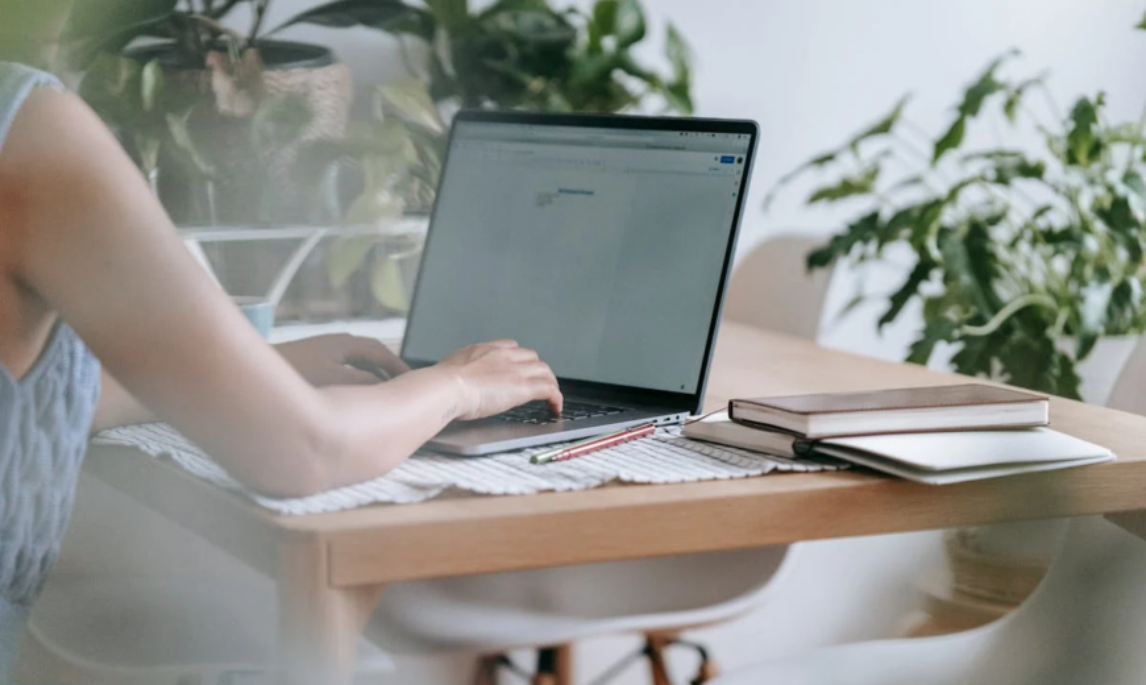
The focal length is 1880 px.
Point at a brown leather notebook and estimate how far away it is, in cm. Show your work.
Position in the image: (897, 410)
Opposite edges: (729, 415), (1047, 407)
Size in pixels = √((1047 - 729)² + (415 - 407)²) = 318 px
Real size ≈ 23.2 cm
Depth = focal length × real size / size in pixels = 1880 × 23.2 / 318 = 137.2 cm
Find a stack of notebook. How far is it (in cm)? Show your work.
Position in the image: (905, 431)
Opposite edges: (692, 423), (1111, 455)
Size in pixels = √((1111 - 692)² + (455 - 423)²) = 420 px
Real size ≈ 30.3 cm
Depth = focal length × real size / size in pixels = 1880 × 30.3 / 420 = 135.6 cm
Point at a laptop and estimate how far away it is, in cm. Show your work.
Position in the image: (584, 265)
Opposite edges: (439, 449), (694, 120)
Size in pixels = √((694 - 439)² + (449 - 120)²) = 416 px
Real size ≈ 36.5 cm
Depth = focal length × real size / size in pixels = 1880 × 36.5 / 416 = 165.0 cm
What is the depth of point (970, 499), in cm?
133.6
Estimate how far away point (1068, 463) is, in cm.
135.1
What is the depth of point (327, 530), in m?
1.166
